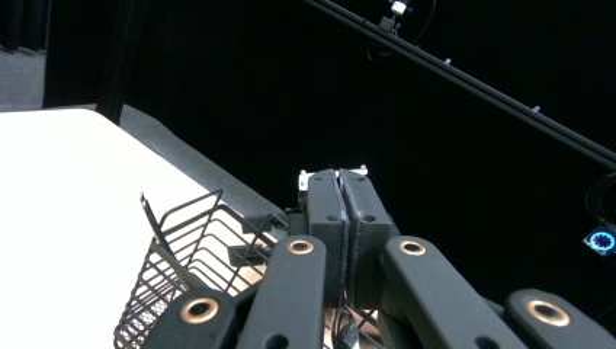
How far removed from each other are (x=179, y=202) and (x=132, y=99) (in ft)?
4.799

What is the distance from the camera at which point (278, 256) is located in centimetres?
6.7

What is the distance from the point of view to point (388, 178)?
4.049 feet

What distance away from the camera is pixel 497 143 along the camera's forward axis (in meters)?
1.044

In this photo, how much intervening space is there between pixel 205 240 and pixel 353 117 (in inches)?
36.04

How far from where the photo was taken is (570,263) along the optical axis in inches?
41.96

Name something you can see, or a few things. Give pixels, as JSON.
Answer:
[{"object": "black wire basket", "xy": [182, 240]}]

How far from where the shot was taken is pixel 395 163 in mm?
1205

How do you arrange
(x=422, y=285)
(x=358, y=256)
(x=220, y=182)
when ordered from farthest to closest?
(x=220, y=182)
(x=358, y=256)
(x=422, y=285)

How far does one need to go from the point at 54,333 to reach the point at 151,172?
26.9cm

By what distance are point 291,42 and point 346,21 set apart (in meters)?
0.263

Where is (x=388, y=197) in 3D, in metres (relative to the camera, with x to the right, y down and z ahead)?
(0.320, 0.089, 1.256)

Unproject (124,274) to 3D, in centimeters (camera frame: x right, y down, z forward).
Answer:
(-18.8, 10.2, 32.1)

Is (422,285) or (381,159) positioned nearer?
(422,285)

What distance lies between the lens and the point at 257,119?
55.21 inches

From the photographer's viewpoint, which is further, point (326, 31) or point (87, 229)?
point (326, 31)

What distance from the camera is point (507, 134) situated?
1025mm

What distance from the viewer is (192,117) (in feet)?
5.064
